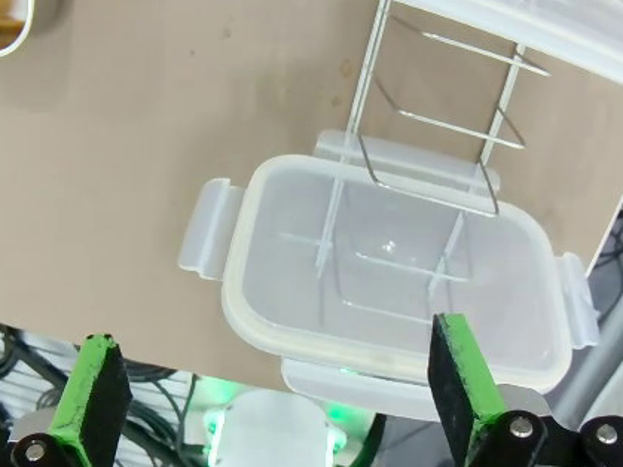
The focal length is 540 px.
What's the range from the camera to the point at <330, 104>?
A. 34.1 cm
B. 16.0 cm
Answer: A. 34.1 cm
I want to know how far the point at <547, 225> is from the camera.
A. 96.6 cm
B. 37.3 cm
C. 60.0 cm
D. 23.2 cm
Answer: B. 37.3 cm
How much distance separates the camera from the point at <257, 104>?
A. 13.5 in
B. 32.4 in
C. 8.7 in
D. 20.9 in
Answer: A. 13.5 in
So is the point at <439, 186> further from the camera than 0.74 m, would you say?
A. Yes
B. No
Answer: B. No
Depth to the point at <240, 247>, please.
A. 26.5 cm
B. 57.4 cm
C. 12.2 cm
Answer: A. 26.5 cm
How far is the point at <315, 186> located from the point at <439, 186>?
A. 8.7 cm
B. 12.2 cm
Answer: A. 8.7 cm
